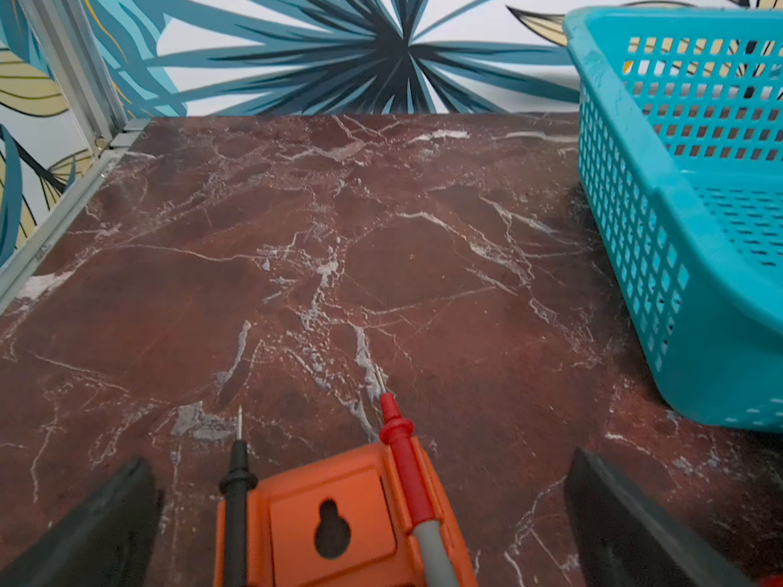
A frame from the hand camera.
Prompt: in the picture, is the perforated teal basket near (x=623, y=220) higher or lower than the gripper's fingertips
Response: Higher

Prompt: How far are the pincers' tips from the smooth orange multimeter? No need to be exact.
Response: 0.07 m

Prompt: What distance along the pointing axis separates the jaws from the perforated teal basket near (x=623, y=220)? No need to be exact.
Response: 0.14 m

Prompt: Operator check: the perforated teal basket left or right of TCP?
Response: Right

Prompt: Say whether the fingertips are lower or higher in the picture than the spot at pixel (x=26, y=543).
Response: Higher

